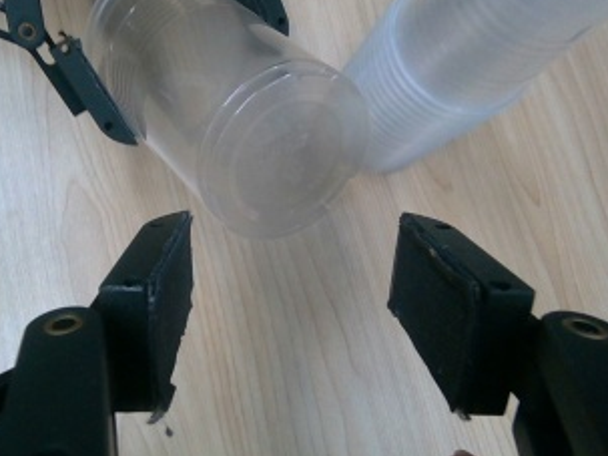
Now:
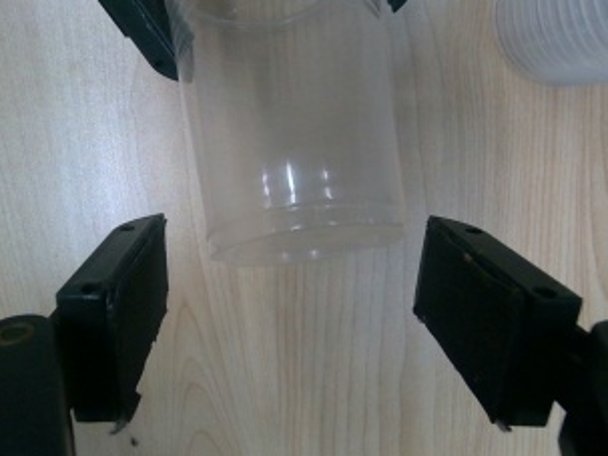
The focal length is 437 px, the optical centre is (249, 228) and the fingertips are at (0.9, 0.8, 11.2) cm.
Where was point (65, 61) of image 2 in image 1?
[4, 212]
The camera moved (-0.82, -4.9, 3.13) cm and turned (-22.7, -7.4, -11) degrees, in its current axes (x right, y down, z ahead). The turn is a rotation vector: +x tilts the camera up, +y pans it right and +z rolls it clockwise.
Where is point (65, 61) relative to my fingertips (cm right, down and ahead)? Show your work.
Same point in image 1: (4, 212)
Lens distortion: small
With the camera's turn undone = (4, 212) rotated by (22.7, 7.4, 11) degrees = (75, -12)
Shift in y = -12 - 61 = -73 px
Pixels from centre = -12 - 228 = -240 px
Depth = (focal length * move down - pixels from centre * move ahead) / shift = (437 * (-4.9) - (-240) * 3.13) / (-73) = (-2141.3 - (-751.2)) / (-73) = -1390.1 / (-73) = 19.0 cm
Right of the camera = (x - centre x) * depth / focal length = (65 - 249) * 19.0 / 437 = -8.0 cm
Down from the camera = (y - centre y) * depth / focal length = (61 - 228) * 19.0 / 437 = -7.3 cm
From the fingertips = (right, down, depth) - fingertips = (-8.0, -7.3, 19.0) - (0.9, 0.8, 11.2) = (-8.9, -8.1, 7.8) cm
Would the fingertips close on that exact spot? no
